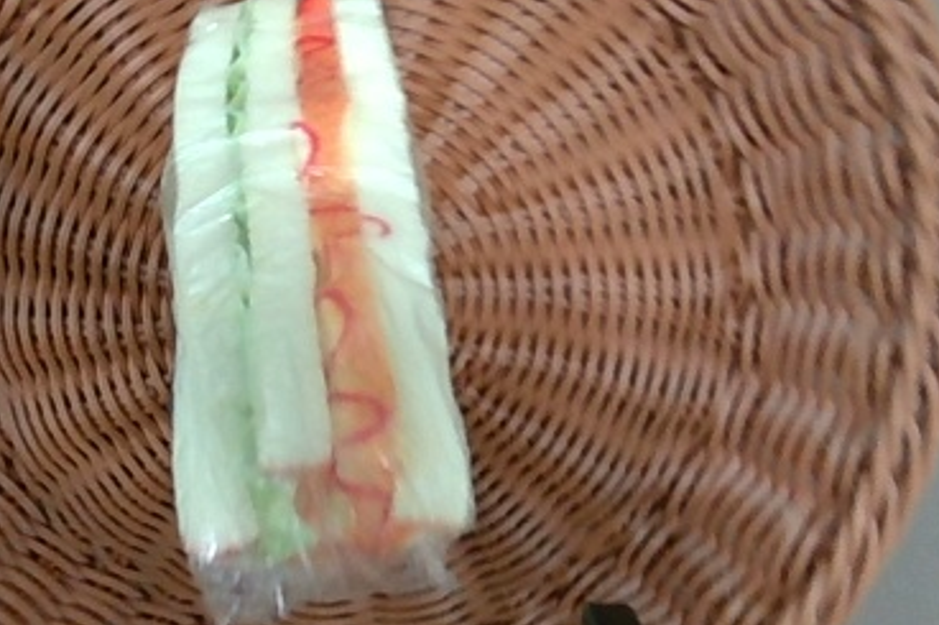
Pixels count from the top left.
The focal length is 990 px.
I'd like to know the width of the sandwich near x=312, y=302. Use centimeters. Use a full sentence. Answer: The span of the sandwich near x=312, y=302 from edge to edge is 4.6cm.
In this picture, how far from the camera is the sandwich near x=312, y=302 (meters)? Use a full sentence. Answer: In camera coordinates, the sandwich near x=312, y=302 has a depth of 0.167m.
